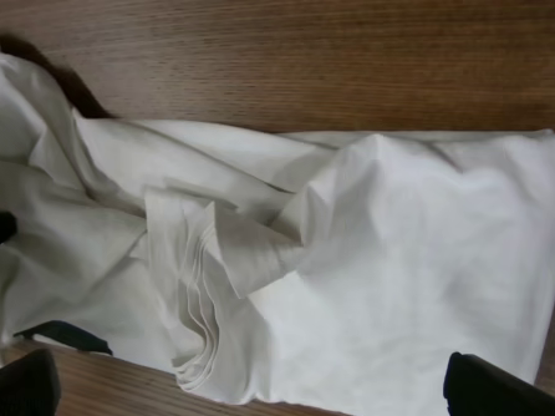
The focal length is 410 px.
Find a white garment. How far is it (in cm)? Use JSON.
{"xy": [284, 265], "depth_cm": 20.7}
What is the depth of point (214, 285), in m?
0.23
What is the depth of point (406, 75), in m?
0.21
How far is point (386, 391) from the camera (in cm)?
22.8
